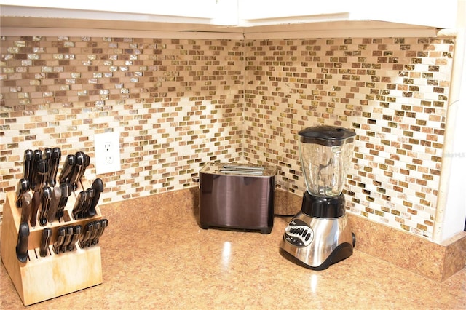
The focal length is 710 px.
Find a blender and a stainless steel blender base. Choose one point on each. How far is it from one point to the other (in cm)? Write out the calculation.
Blender: at (322, 200), depth ≈ 185.7 cm
Stainless steel blender base: at (317, 241), depth ≈ 184.8 cm
Offset across the image ≈ 10.6 cm
Depth offset = 185.7 − 184.8 = 0.9 cm
Total distance = √(offset across the image² + depth offset²) = √(10.6² + 0.9²) = 10.6 cm
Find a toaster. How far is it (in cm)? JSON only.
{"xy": [237, 196], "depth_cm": 205.9}
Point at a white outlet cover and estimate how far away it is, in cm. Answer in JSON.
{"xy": [107, 153], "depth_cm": 202.3}
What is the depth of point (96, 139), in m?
1.997
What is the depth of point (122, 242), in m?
2.016
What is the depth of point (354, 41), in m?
1.919
